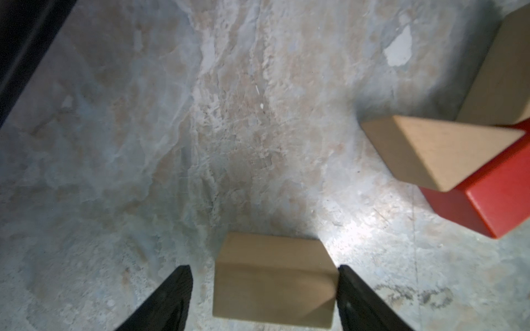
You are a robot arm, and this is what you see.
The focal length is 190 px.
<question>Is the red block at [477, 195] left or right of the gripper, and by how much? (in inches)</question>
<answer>About 3.8 inches right.</answer>
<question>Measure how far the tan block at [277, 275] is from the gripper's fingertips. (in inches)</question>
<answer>About 0.5 inches straight-line.</answer>
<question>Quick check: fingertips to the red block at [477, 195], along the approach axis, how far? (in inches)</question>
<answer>0.3 inches ahead.</answer>
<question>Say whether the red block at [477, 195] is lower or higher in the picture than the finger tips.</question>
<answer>In the picture, the red block at [477, 195] appears higher than the finger tips.</answer>
